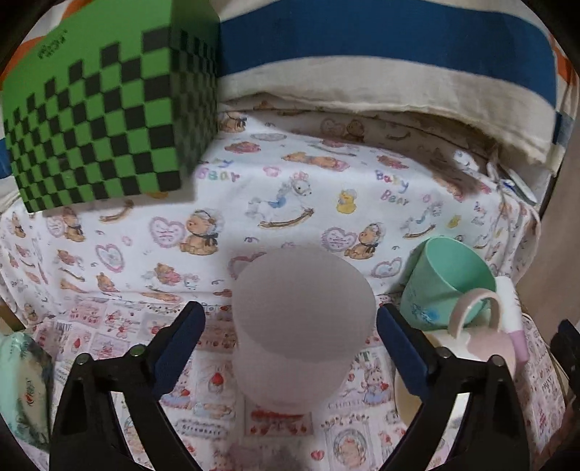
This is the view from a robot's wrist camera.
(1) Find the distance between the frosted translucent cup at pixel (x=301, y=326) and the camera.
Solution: In this image, the depth of the frosted translucent cup at pixel (x=301, y=326) is roughly 9.9 cm.
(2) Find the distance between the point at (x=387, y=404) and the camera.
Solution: In this image, the depth of the point at (x=387, y=404) is roughly 14.3 cm.
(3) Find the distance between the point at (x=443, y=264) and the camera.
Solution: In this image, the depth of the point at (x=443, y=264) is roughly 20.4 cm.
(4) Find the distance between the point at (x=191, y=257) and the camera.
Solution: In this image, the depth of the point at (x=191, y=257) is roughly 15.9 cm.
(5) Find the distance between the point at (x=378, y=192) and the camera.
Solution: In this image, the depth of the point at (x=378, y=192) is roughly 15.2 cm.
